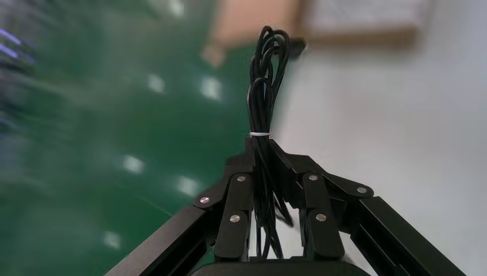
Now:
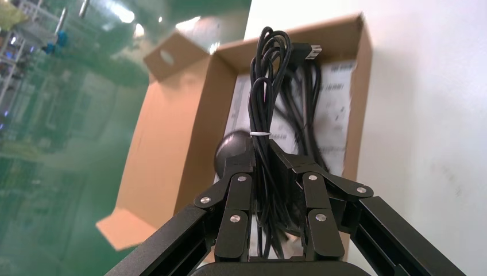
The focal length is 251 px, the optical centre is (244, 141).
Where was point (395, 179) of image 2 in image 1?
out of view
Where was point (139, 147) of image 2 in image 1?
[231, 11]
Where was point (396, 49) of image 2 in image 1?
out of view
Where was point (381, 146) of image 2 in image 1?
out of view
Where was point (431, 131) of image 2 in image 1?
out of view
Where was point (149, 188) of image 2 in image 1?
[250, 30]
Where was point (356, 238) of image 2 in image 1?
on the gripper
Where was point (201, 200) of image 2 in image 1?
on the gripper
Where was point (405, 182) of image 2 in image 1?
out of view
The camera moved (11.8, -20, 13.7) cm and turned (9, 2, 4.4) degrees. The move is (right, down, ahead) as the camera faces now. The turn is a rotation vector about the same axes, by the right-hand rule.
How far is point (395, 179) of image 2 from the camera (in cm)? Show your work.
In image 1: out of view, so can't triangulate
Depth ≈ 21.0 cm
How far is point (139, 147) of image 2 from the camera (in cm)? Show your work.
In image 1: (231, 11)
Lens distortion: small
Corrected for the turn = (231, 11) rotated by (-9, -2, -4.4) degrees = (215, 59)
Disparity in y = 59 − 147 = -88 px
Pixels from centre = 59 − 141 = -82 px
Depth = (focal length × move down − pixels from centre × move ahead) ÷ disparity = (251 × (-20) − (-82) × 13.7) ÷ (-88) = (-5020 − (-1123.4)) ÷ (-88) = -3896.6 ÷ (-88) = 44.3 cm
